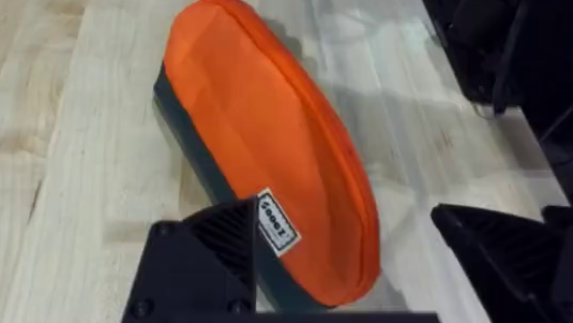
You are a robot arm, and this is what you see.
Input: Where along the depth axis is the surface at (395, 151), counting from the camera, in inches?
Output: The surface at (395, 151) sits about 14.0 inches away.
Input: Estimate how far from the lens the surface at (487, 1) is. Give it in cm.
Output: About 42.8 centimeters from the camera.
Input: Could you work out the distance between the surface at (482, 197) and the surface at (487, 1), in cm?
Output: Somewhere around 21.5 centimeters.
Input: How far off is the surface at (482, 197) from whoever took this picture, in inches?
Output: It's 13.9 inches away.
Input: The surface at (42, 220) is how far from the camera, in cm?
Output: Looks like 23.7 centimeters.
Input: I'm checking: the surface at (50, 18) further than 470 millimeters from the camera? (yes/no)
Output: no
